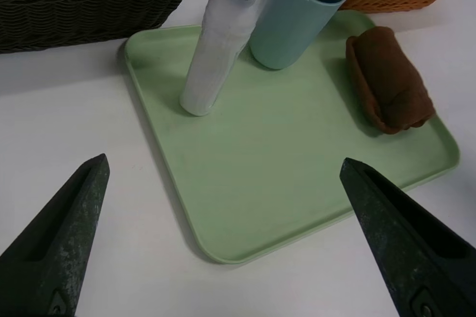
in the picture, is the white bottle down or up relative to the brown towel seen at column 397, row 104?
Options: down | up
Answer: up
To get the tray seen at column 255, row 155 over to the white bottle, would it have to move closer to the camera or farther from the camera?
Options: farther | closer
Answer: closer
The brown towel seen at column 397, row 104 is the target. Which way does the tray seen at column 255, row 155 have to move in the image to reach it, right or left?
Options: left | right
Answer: right
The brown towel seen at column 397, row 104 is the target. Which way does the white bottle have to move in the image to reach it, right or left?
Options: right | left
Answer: right
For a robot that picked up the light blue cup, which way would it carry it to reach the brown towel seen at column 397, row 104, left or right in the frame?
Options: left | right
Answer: right
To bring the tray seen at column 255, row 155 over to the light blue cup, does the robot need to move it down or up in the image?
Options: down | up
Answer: up
